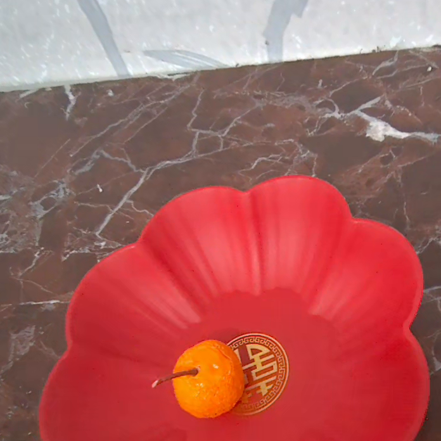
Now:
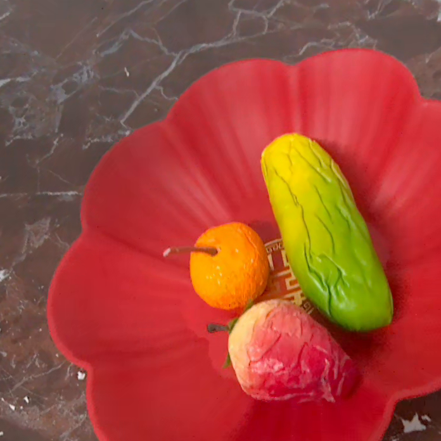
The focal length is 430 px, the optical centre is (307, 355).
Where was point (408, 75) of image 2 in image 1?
[340, 197]
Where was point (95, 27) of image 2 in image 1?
[69, 148]
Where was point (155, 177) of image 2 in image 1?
[131, 290]
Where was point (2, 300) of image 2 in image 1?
out of view
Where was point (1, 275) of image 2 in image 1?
out of view
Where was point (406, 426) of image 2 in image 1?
out of view
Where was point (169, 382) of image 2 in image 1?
out of view
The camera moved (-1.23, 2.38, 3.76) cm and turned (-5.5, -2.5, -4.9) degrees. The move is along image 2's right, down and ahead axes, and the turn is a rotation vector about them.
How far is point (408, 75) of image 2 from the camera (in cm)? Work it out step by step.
In image 1: (340, 197)
Lens distortion: small, but non-square pixels can throw off triangulation
Estimated depth ≈ 24.5 cm
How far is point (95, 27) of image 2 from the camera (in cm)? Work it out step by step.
In image 1: (69, 148)
Lens distortion: small, but non-square pixels can throw off triangulation
Estimated depth ≈ 42.3 cm
